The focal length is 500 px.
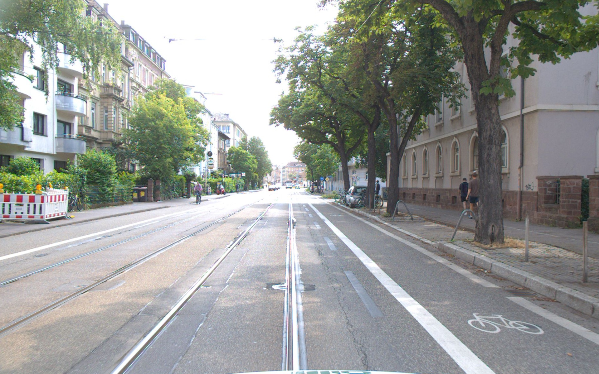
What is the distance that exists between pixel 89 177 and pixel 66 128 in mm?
10880

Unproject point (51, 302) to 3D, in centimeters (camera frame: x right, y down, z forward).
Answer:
(-332, 149, 662)

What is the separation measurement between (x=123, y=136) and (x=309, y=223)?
30284mm

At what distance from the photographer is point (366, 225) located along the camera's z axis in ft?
63.4

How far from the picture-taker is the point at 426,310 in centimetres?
639

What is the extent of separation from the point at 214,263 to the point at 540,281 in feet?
19.0

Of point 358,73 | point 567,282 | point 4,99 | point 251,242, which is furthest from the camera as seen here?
point 358,73

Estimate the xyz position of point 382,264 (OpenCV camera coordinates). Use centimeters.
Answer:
(157, 154, 1011)

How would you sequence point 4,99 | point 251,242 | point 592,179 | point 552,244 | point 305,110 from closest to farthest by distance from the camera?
point 552,244, point 251,242, point 592,179, point 4,99, point 305,110

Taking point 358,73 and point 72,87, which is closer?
point 358,73

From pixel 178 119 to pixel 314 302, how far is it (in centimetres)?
4124

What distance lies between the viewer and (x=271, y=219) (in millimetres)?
21884

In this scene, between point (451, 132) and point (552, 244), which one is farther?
point (451, 132)

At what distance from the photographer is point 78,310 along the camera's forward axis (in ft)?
20.2

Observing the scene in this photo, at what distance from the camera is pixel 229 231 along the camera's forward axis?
642 inches

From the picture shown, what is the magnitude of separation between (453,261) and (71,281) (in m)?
7.46

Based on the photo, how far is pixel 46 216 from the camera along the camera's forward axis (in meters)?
18.9

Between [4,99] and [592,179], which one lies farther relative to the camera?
[4,99]

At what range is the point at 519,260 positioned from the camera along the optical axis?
9.77 meters

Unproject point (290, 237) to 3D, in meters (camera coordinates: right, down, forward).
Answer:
(-0.39, 1.49, 14.63)

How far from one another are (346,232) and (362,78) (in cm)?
1137

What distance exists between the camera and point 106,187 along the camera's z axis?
3009 centimetres

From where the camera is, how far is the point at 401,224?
19.6 m
